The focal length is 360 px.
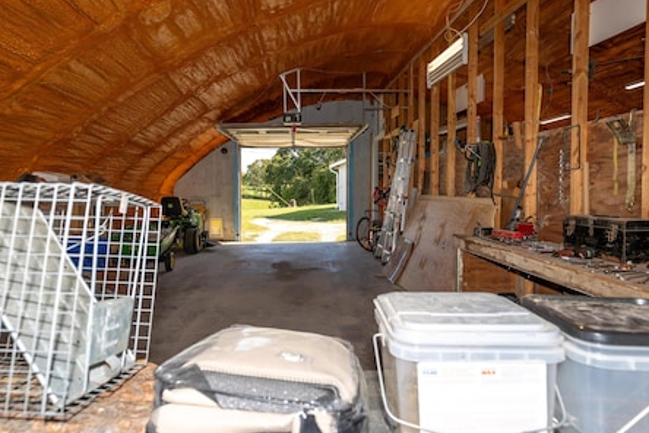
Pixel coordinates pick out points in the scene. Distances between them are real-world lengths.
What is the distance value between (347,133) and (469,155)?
16.2 feet

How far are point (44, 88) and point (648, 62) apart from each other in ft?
15.9

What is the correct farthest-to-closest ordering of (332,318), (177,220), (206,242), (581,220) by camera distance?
(206,242) > (177,220) > (332,318) > (581,220)

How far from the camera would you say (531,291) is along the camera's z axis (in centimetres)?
351

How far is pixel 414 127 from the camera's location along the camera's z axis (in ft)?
22.4

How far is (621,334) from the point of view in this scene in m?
0.88

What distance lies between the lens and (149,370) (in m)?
1.21

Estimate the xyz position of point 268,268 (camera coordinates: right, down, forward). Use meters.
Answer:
(-1.08, 0.94, 6.85)

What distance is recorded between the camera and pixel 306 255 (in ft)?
26.8

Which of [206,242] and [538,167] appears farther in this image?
[206,242]

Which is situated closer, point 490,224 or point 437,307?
point 437,307

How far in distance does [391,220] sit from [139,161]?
199 inches

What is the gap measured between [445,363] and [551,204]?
3119 mm

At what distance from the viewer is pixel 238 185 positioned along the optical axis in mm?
10486

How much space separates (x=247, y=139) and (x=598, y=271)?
839cm

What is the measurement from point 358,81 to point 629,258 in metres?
7.50

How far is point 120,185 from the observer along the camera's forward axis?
22.2 ft

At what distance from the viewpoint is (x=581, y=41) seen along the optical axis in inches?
114

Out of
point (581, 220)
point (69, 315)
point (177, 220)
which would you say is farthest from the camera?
point (177, 220)

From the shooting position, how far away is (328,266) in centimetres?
695

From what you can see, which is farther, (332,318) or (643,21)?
(332,318)

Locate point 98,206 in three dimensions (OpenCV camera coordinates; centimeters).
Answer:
(-58, -3, 90)

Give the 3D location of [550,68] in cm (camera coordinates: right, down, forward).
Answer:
(383, -256, 621)
